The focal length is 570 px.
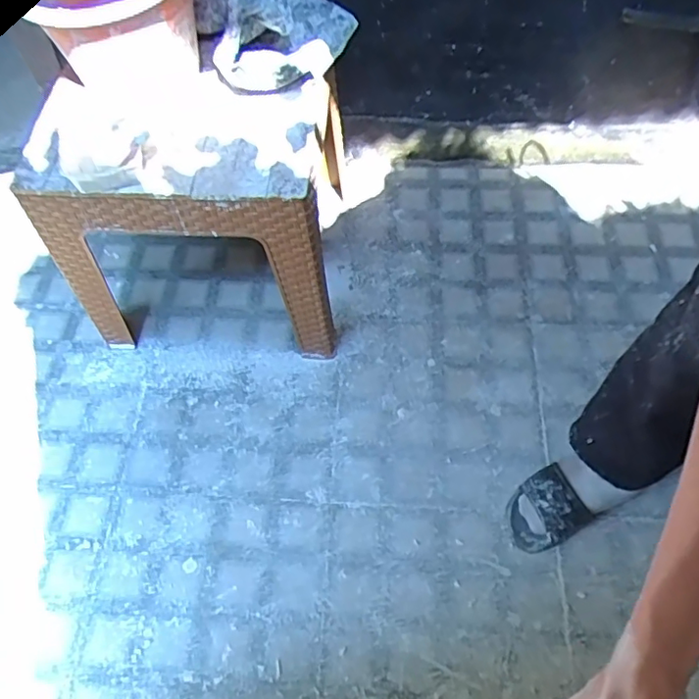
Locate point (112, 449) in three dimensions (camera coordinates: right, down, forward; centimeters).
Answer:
(-45.0, 18.9, 107.7)

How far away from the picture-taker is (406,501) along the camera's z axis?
1.056 m

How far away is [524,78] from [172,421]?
105.6 centimetres

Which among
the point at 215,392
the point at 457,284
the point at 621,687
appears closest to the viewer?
the point at 621,687

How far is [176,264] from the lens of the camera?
4.161 ft

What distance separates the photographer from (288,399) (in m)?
1.147

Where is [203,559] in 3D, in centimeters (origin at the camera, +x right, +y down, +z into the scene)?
(-25.5, 36.6, 99.6)

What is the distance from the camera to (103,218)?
2.770ft

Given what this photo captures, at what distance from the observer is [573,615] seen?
3.156 ft

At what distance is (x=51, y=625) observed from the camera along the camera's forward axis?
3.079 ft

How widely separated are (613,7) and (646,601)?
1174 millimetres

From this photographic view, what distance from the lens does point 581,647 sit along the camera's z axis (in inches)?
37.06

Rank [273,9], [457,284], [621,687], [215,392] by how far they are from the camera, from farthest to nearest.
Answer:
[457,284]
[215,392]
[273,9]
[621,687]

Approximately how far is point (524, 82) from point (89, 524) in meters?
1.277

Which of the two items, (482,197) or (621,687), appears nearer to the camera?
(621,687)

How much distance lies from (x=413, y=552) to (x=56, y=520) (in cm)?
63.5

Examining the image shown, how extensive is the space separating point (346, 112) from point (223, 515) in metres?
0.903

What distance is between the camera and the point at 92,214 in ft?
2.744

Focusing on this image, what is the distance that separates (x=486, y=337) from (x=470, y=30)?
633mm

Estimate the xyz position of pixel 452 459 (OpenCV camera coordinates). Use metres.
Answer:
(0.196, 0.210, 1.099)

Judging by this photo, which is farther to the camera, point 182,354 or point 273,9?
point 182,354

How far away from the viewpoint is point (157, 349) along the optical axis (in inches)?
46.53

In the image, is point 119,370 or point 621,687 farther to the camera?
point 119,370
